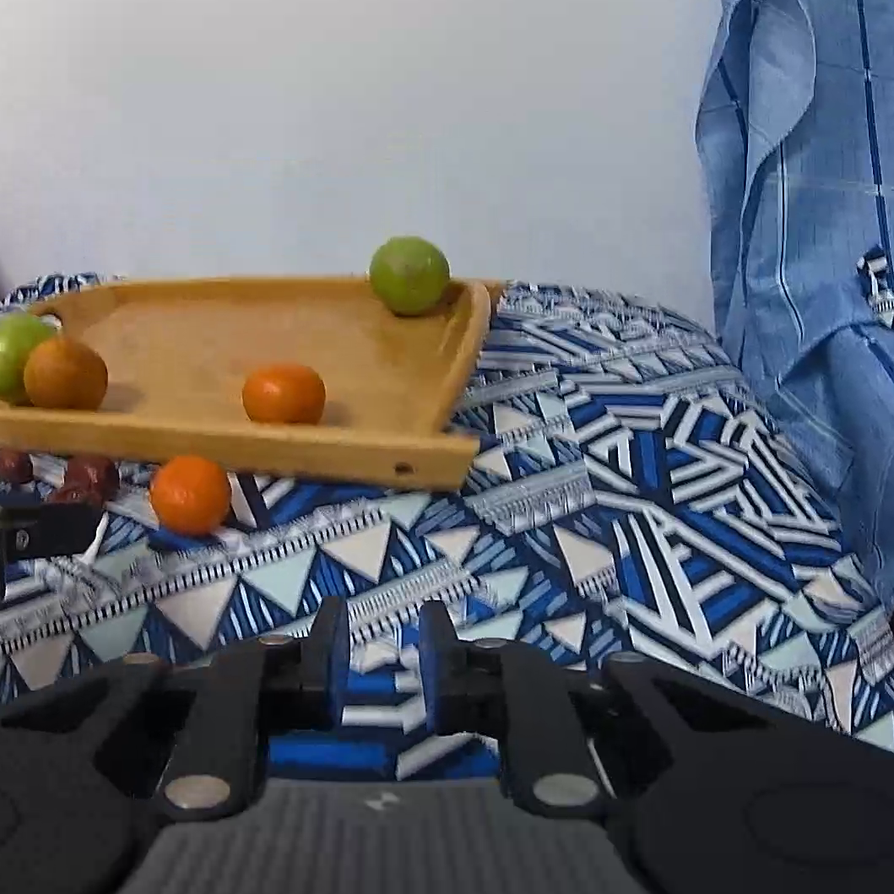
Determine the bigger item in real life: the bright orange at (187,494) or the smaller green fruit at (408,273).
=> The smaller green fruit
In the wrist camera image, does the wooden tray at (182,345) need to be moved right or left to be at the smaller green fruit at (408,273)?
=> Right
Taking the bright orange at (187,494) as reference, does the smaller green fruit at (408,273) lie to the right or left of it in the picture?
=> Right
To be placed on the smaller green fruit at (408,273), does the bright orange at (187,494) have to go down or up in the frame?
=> Up
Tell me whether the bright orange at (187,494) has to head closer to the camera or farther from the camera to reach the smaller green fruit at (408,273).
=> Farther
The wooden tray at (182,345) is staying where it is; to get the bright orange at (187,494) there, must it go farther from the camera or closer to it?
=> Farther
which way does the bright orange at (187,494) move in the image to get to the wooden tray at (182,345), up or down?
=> Up
